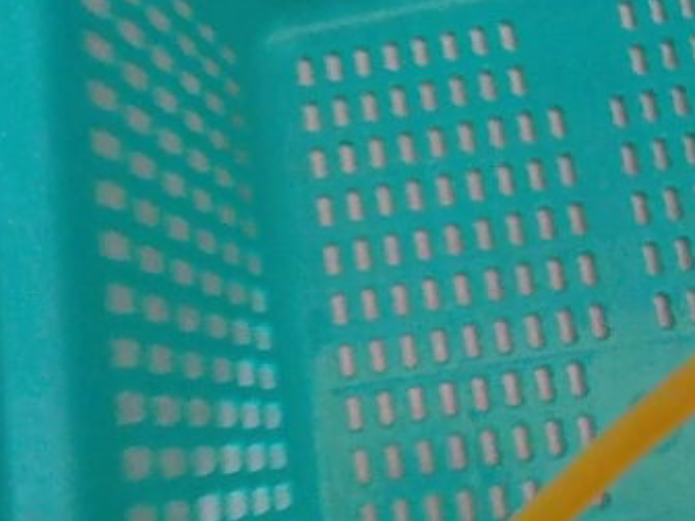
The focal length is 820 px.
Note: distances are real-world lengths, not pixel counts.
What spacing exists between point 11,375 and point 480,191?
0.490 ft

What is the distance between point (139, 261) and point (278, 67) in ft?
0.348

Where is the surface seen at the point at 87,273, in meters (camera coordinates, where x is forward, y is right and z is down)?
(0.148, -0.047, 0.003)

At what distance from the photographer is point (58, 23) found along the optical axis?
6.14 inches

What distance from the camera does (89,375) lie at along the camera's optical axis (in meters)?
0.142

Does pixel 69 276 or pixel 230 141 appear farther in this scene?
pixel 230 141

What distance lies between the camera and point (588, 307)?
22.9 cm

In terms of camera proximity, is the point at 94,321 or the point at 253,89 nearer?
the point at 94,321

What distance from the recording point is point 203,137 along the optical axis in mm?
209

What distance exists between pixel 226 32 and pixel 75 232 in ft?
0.355

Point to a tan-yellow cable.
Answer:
[588,470]

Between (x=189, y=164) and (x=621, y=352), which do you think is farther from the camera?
(x=621, y=352)

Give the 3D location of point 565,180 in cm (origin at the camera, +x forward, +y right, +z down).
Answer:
(24.1, 6.4, -2.3)

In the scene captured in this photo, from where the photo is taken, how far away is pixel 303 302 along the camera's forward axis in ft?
0.766

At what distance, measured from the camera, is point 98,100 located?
0.165 meters

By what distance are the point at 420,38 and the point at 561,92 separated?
0.149 feet

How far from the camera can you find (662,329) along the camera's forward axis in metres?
0.225

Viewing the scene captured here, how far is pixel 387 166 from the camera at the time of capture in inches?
9.59
